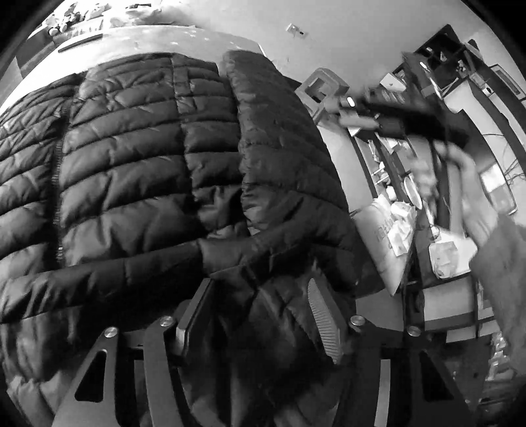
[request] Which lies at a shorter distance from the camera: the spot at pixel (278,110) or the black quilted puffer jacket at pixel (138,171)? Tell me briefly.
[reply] Going with the black quilted puffer jacket at pixel (138,171).
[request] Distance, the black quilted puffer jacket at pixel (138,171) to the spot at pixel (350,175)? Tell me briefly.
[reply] Estimated: 153.2cm.
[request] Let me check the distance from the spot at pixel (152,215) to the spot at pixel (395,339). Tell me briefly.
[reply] Best guess: 18.1cm.
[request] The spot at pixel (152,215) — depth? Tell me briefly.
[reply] Around 15.0cm.
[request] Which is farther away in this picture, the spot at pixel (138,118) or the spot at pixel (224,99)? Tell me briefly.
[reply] The spot at pixel (224,99) is further away.
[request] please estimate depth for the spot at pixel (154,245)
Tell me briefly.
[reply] Roughly 14.5cm.
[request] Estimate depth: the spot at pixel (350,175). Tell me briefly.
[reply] 142.9cm or so.
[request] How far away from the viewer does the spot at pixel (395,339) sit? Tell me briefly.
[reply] It's roughly 6.4cm from the lens.
